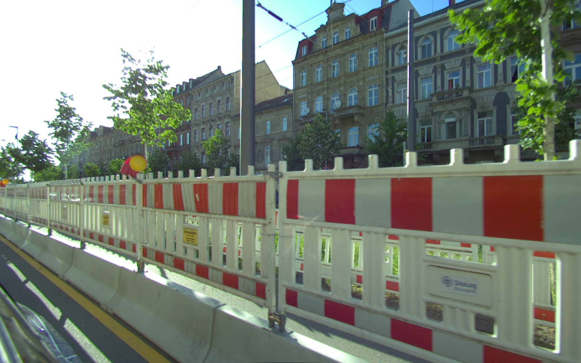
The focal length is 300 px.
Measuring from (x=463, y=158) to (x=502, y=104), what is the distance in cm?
477

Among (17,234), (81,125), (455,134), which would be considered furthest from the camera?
(455,134)

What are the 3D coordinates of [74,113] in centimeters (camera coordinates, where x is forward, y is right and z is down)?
(1677, -1174, -363)

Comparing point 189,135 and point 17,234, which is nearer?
point 17,234

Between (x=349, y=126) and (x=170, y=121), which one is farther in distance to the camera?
(x=349, y=126)

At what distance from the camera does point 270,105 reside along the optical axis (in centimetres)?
208

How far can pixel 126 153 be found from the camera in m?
73.5

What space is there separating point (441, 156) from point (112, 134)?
3145 inches

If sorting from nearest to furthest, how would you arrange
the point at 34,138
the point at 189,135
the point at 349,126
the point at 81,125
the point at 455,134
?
the point at 81,125 < the point at 34,138 < the point at 455,134 < the point at 349,126 < the point at 189,135

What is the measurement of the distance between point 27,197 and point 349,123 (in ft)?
95.3

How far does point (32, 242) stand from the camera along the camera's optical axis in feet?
23.0

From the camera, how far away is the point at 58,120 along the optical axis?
1675 centimetres

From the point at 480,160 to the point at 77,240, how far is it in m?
26.9

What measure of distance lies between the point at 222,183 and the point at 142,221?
23.1ft

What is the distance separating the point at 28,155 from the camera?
2245 centimetres

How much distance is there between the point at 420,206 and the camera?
13.0 metres

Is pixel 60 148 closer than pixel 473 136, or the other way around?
pixel 60 148

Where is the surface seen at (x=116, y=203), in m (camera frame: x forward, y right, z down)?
(4.15, -2.32, 0.31)

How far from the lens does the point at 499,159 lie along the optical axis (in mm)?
23240

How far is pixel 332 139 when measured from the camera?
1633 centimetres

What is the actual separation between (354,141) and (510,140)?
44.6ft

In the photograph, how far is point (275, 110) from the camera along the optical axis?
2118 mm

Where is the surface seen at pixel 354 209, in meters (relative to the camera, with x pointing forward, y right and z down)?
(15.66, 3.56, 1.47)
